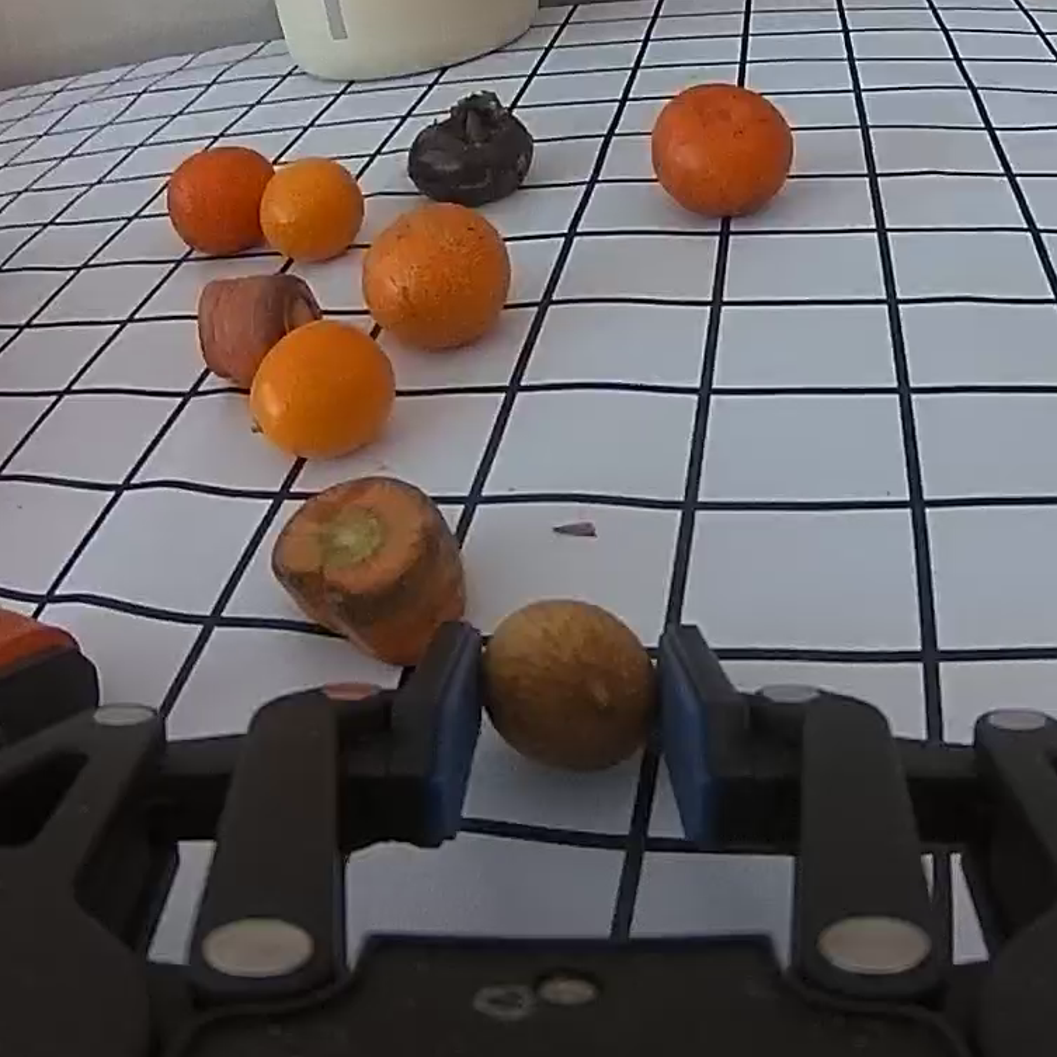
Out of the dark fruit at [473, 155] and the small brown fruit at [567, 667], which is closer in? The small brown fruit
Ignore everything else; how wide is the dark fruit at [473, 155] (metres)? 0.041 meters
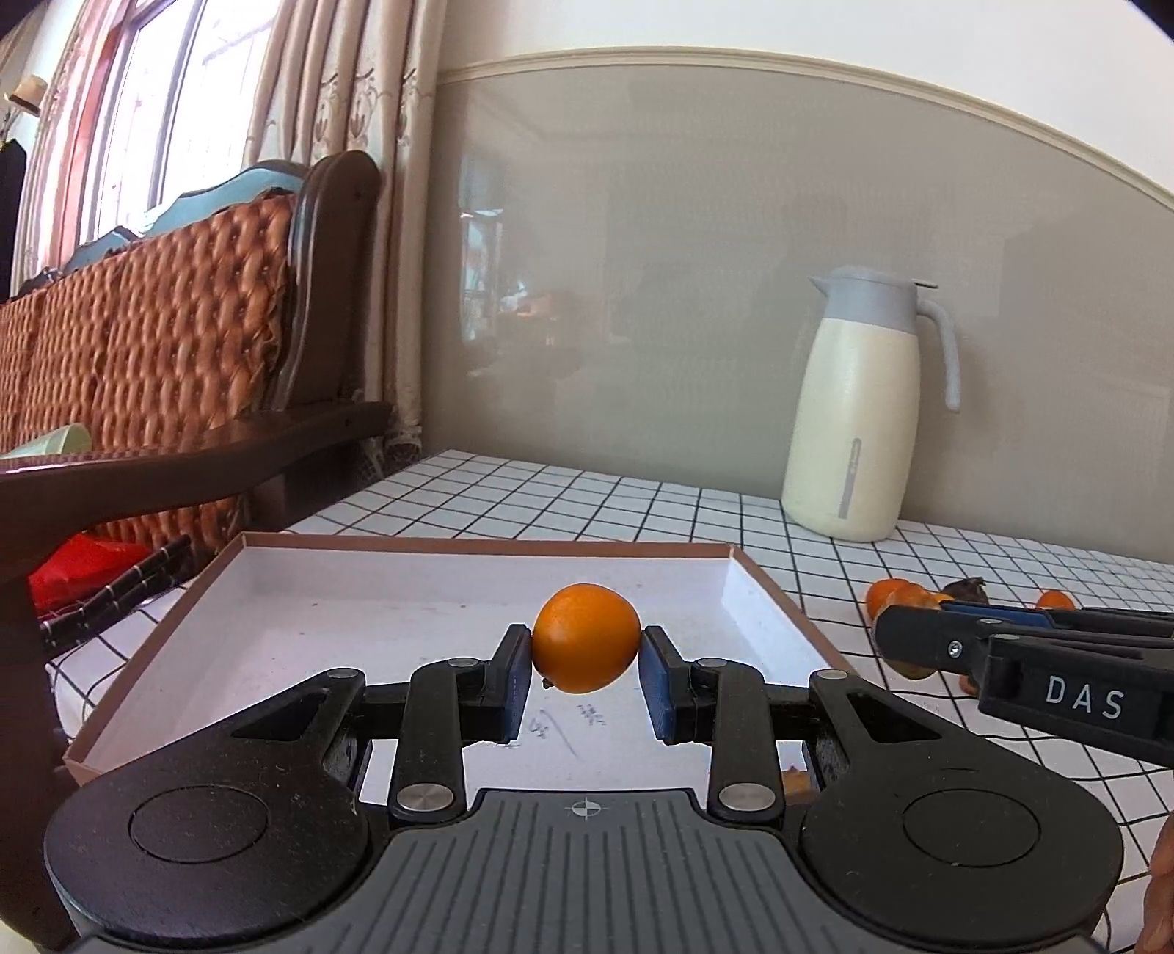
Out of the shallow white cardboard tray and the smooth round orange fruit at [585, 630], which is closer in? The smooth round orange fruit
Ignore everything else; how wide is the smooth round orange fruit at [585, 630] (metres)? 0.029 meters
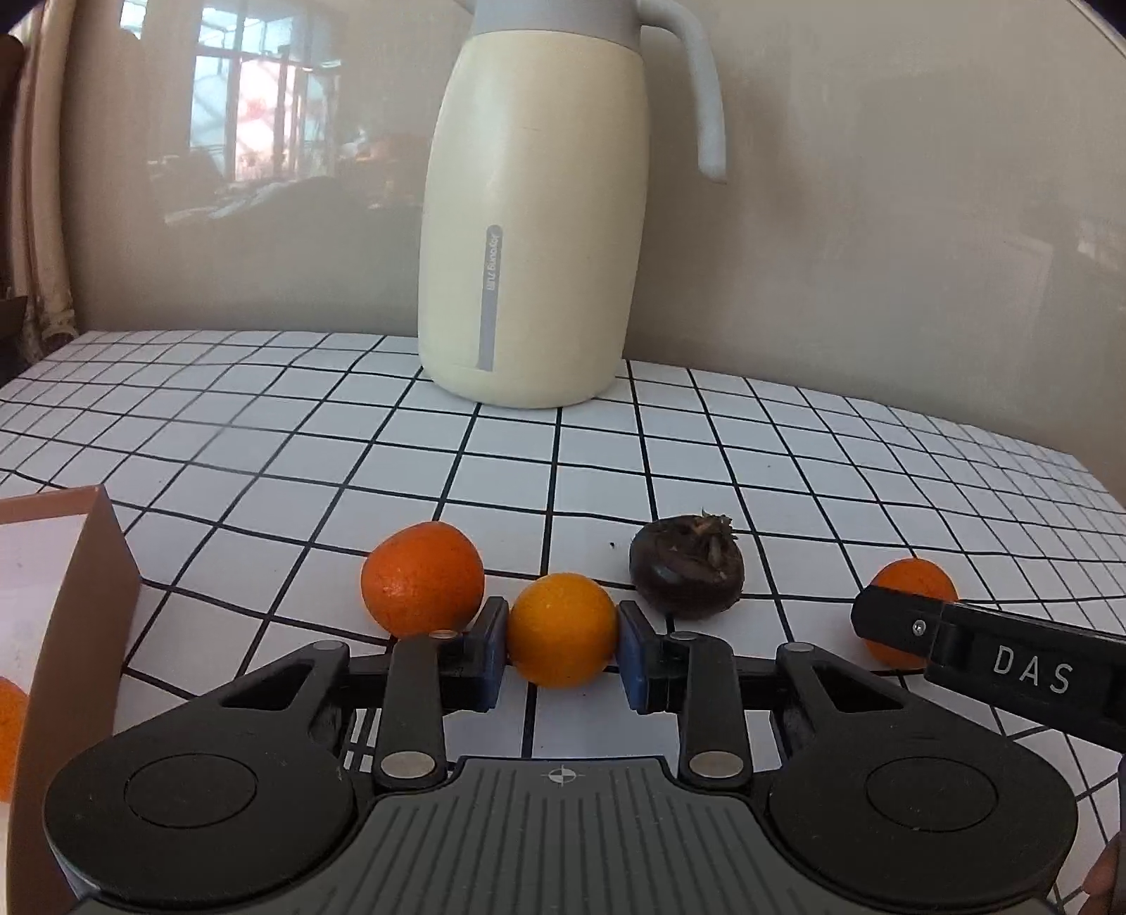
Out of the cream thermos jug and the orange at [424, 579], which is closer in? The orange
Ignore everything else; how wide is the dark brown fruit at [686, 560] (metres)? 0.042 meters
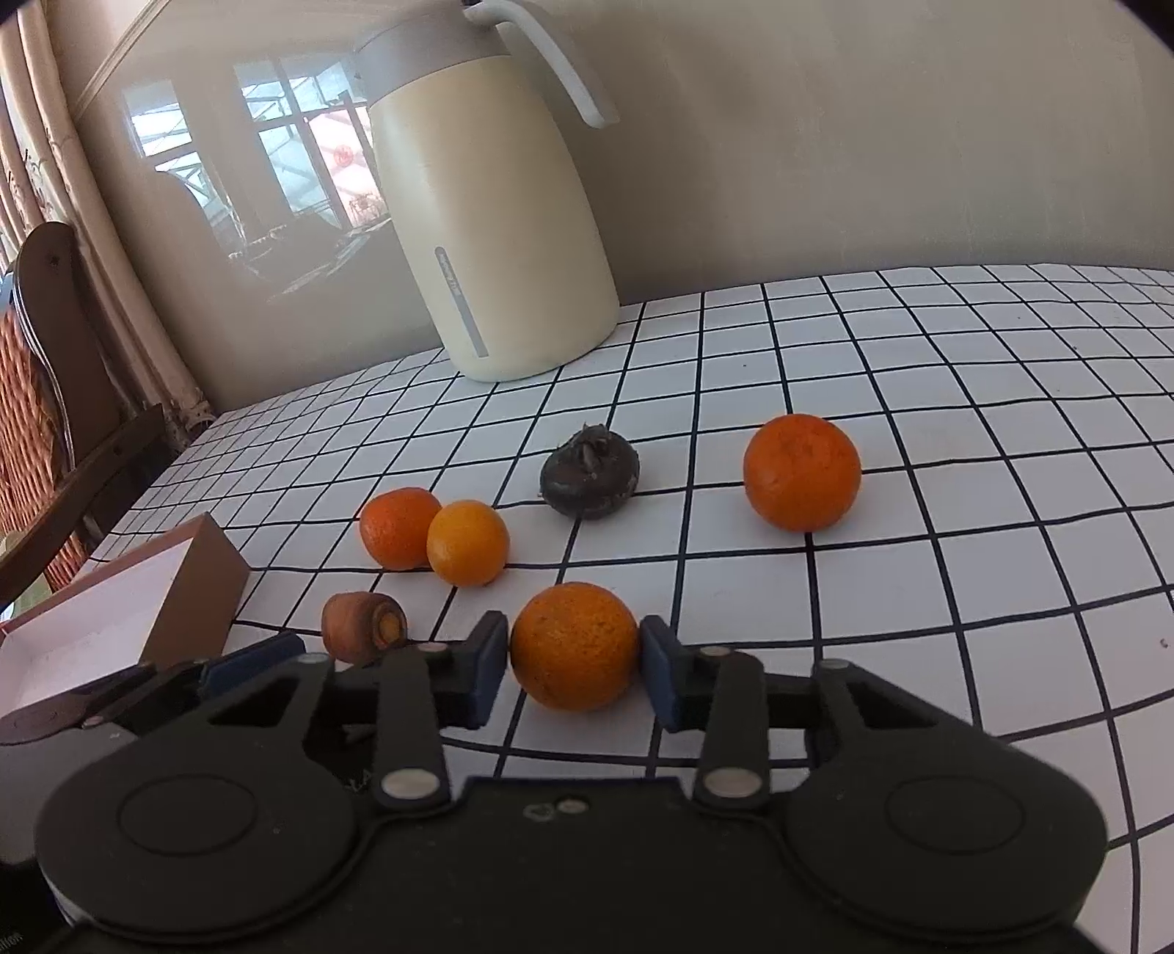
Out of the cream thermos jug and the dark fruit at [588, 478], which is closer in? The dark fruit
